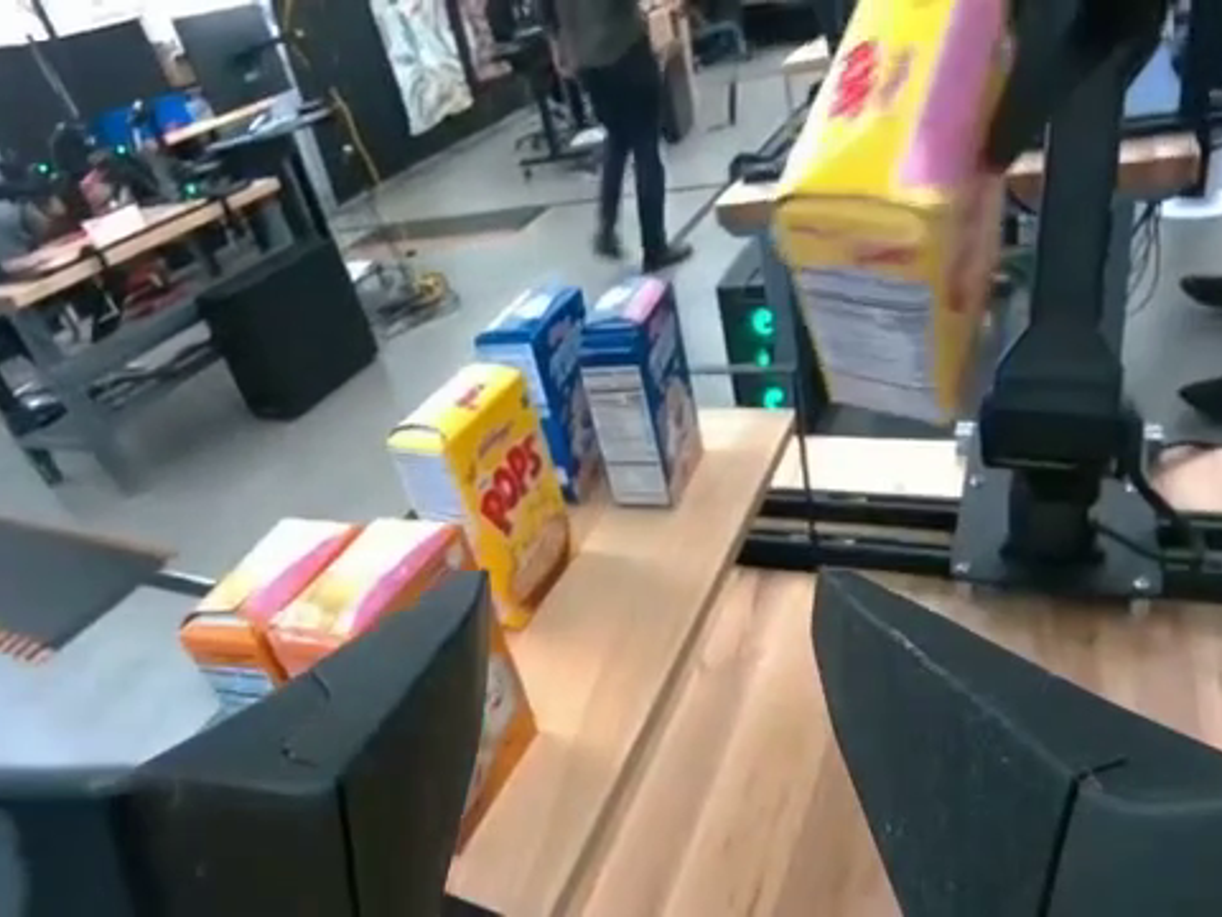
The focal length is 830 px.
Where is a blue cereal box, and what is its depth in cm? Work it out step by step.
Position in the image: (637, 370)
Edges: (616, 285), (663, 504)
Span in pixels = sqrt((663 - 616)^2 + (504 - 285)^2) = 224 px
Real span: about 13.4 cm
Distance = focal length * real span / span in pixels = 830 * 13.4 / 224 = 49.7 cm
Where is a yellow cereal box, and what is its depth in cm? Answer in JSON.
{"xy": [467, 444], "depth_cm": 40.1}
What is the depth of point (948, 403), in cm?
26.0
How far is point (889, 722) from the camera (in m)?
0.09
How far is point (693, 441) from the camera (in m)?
0.53
